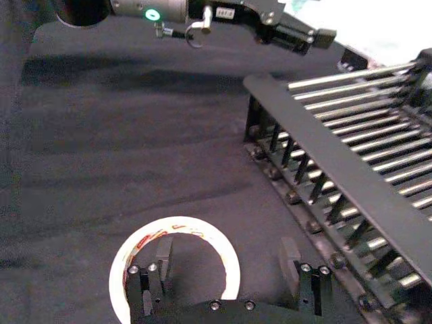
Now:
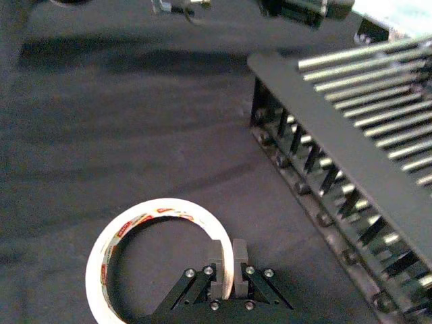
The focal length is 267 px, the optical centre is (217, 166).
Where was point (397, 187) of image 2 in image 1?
[377, 192]
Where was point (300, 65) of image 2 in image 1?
[290, 87]
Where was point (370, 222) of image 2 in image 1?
[355, 228]
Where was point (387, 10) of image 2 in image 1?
[366, 42]
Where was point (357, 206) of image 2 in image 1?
[343, 214]
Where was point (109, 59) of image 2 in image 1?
[109, 76]
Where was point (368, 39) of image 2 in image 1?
[349, 67]
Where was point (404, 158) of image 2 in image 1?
[387, 172]
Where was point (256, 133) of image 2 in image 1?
[249, 148]
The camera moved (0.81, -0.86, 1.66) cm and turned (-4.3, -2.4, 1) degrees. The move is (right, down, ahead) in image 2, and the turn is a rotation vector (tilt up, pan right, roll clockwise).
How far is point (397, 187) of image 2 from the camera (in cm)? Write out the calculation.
Same point in image 1: (377, 192)
Lens distortion: small
Corrected for the turn = (377, 192) rotated by (4.3, 2.4, -1) degrees = (392, 169)
Disparity in y = 169 - 187 = -18 px
Pixels from centre = 169 - 166 = 3 px
Depth = (focal length * move down - pixels from centre * move ahead) / disparity = (267 * (-0.86) - 3 * 1.66) / (-18) = (-229.62 - 4.98) / (-18) = -234.6 / (-18) = 13.0 cm
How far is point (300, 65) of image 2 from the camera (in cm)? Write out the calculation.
Same point in image 1: (290, 87)
Lens distortion: small
Corrected for the turn = (290, 87) rotated by (4.3, 2.4, -1) degrees = (303, 62)
Disparity in x = 303 - 300 = 3 px, too small to triangulate
Depth by eye ~ 23.8 cm
